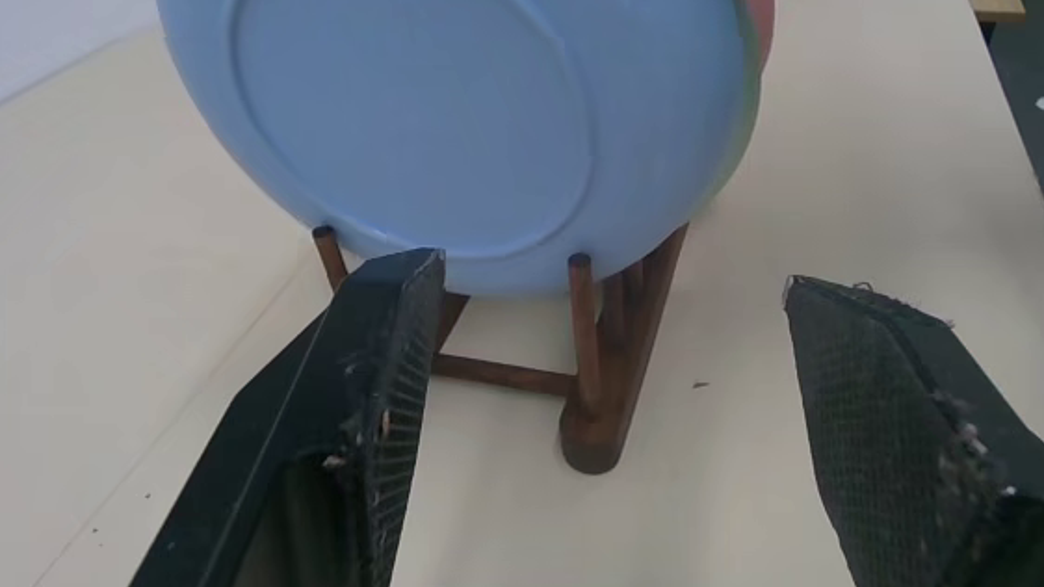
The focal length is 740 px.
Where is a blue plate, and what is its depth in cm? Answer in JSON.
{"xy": [456, 60], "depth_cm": 18.5}
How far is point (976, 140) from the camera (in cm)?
43.7
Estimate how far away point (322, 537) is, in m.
0.064
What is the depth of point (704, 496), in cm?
26.8
